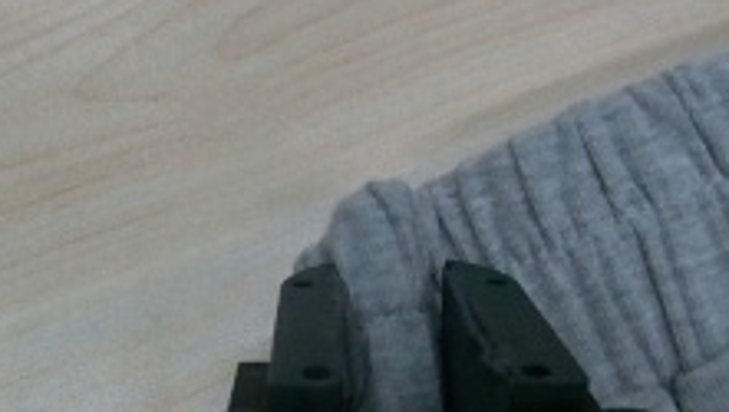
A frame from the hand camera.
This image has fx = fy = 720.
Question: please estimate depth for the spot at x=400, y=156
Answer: 12.9 cm

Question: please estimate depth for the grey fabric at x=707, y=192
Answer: 10.6 cm

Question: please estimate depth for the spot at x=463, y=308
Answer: 8.6 cm

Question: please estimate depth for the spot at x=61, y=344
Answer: 11.2 cm

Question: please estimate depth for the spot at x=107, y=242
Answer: 11.9 cm

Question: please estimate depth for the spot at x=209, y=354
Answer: 11.3 cm

